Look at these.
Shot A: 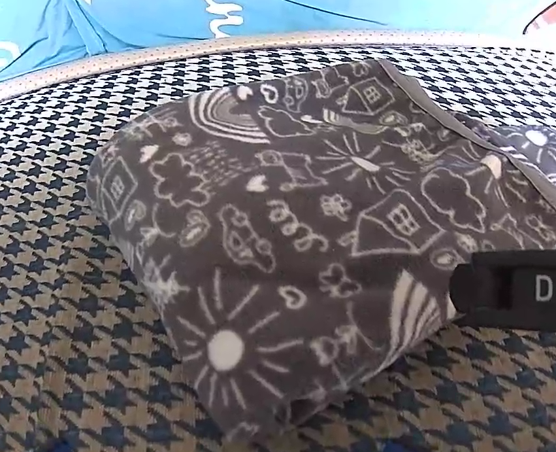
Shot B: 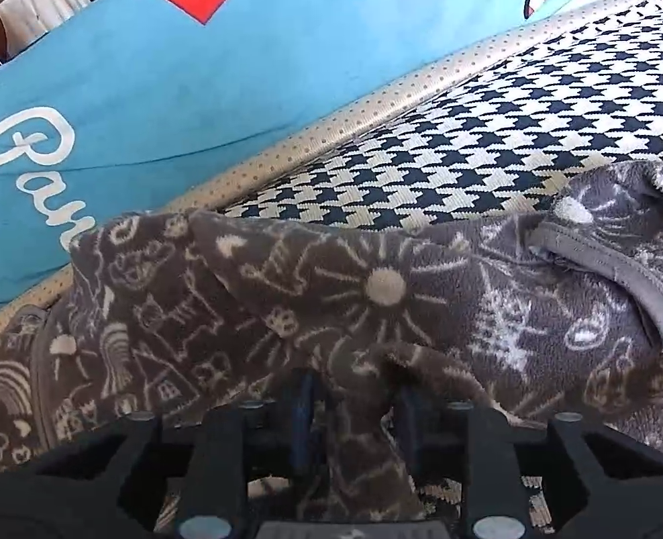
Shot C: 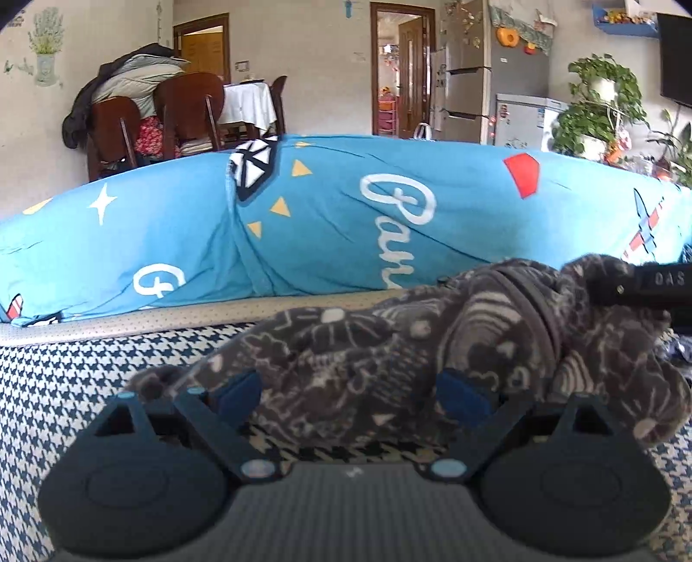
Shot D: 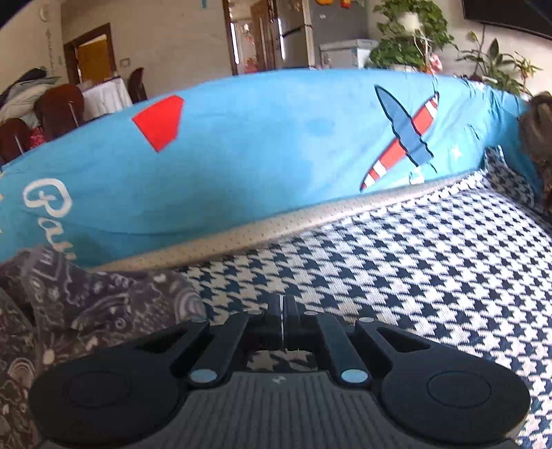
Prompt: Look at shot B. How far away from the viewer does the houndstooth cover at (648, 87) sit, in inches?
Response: 9.7

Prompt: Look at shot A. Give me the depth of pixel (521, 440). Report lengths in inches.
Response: 7.2

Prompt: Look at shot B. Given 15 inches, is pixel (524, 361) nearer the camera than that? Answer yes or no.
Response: Yes.

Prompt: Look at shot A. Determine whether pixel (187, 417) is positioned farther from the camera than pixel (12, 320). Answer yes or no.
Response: No.

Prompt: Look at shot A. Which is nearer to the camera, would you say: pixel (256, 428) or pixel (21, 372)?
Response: pixel (256, 428)

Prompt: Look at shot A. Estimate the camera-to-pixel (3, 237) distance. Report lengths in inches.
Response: 11.5

